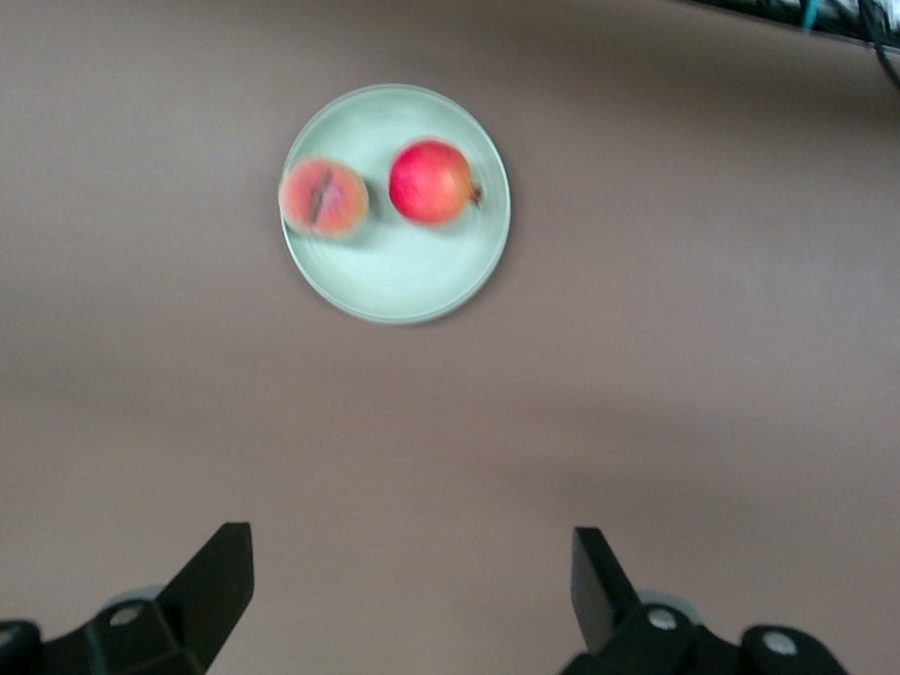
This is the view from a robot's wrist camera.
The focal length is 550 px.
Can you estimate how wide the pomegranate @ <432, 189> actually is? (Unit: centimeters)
7.7 cm
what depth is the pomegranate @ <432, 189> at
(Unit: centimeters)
47.6 cm
